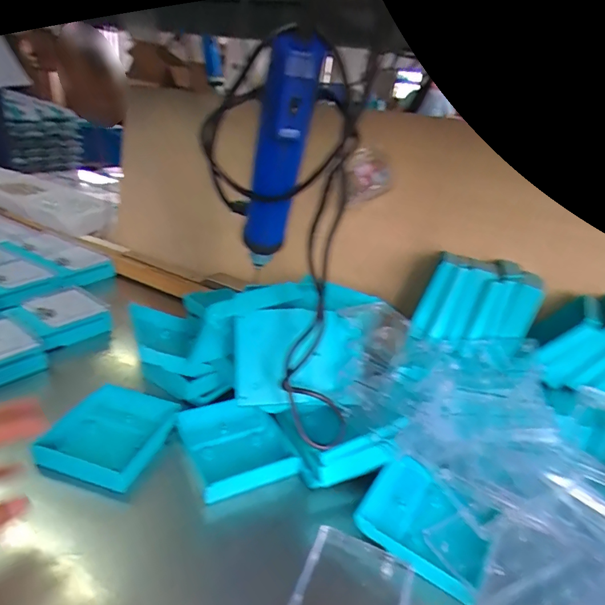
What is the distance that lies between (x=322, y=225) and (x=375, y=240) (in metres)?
0.295

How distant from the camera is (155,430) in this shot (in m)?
0.490

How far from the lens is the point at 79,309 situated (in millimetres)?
658

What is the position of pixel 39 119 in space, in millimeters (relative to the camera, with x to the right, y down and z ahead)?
(-1296, -900, 2168)

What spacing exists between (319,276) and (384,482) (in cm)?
22.3

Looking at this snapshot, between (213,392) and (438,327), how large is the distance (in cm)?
28.6

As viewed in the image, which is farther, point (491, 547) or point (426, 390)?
point (426, 390)

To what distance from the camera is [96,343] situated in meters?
0.655

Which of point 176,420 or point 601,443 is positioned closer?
point 601,443

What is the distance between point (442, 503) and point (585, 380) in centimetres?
19.6

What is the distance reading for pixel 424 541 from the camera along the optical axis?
0.410 m

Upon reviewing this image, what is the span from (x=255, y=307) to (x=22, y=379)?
0.330 m

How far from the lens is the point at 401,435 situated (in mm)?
450

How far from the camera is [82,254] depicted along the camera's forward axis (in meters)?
0.838

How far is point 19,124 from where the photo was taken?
6.822 feet

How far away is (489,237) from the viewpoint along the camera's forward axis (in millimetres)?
636

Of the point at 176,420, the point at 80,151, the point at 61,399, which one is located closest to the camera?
the point at 176,420

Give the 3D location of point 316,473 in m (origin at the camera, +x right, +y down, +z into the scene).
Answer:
(0.014, 0.169, 0.434)

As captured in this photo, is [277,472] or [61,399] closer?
[277,472]

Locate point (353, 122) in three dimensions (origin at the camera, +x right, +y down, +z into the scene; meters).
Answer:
(0.037, -0.132, 0.323)

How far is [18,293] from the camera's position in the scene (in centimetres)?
71.8

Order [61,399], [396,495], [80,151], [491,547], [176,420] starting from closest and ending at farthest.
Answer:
1. [491,547]
2. [396,495]
3. [176,420]
4. [61,399]
5. [80,151]

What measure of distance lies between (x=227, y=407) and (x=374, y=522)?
0.212 meters
